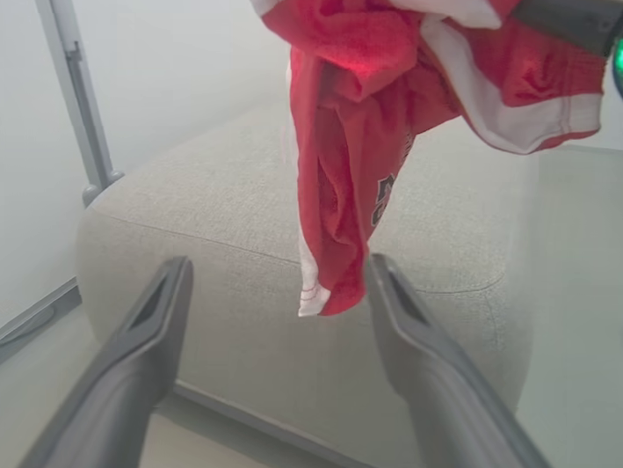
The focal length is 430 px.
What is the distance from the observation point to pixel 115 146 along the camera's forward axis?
857 millimetres

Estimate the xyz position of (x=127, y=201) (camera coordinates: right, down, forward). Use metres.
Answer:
(-0.228, -0.040, 0.518)

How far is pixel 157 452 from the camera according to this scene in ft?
1.949

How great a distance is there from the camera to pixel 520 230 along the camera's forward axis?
1.486 ft

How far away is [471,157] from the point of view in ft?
1.773

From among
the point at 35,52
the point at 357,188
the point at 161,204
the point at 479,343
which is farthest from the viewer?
the point at 35,52

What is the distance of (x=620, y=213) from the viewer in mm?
1076

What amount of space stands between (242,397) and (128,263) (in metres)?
0.203

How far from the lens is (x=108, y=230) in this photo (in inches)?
20.01

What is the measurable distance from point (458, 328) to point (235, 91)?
3.407 ft

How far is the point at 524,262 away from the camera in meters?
0.427

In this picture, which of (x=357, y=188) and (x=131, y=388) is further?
(x=357, y=188)

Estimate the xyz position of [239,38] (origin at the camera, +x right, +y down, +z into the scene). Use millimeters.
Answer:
(-207, -561, 1190)

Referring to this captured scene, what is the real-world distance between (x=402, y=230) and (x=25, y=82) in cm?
64.5

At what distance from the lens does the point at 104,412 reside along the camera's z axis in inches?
2.50

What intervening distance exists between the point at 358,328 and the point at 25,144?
63.6cm

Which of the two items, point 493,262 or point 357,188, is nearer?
point 357,188

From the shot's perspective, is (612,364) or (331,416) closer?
(331,416)

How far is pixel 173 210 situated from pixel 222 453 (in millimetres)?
345

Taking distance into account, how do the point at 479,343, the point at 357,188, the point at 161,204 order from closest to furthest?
the point at 357,188
the point at 479,343
the point at 161,204

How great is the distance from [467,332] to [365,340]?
85mm

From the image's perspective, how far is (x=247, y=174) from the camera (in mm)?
517

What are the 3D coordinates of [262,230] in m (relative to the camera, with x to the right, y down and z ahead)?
(-0.051, -0.003, 0.440)
